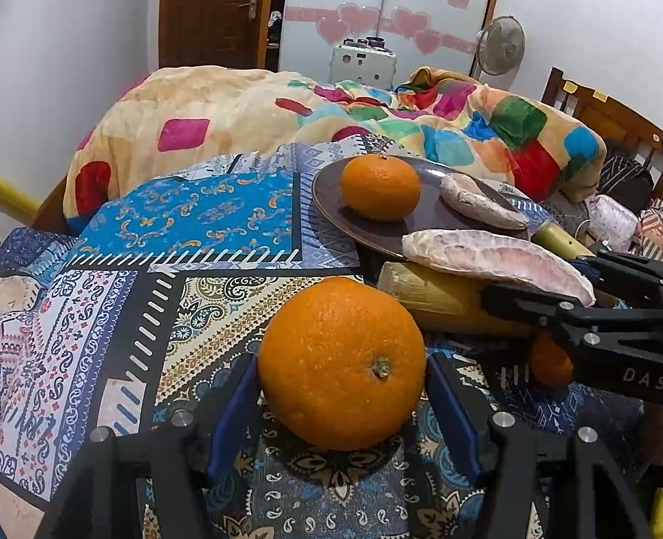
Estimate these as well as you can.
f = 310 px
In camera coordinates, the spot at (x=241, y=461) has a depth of 0.109 meters.
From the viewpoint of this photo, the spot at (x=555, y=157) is 0.510 meters away.
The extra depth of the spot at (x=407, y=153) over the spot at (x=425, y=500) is 0.383 meters.
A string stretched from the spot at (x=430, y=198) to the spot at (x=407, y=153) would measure 0.236 meters.
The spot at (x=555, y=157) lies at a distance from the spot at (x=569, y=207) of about 0.190 meters.
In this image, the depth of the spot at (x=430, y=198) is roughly 0.284 meters.
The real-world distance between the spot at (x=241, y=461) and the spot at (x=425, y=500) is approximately 0.081 meters.
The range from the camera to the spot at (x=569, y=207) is 0.617 meters.
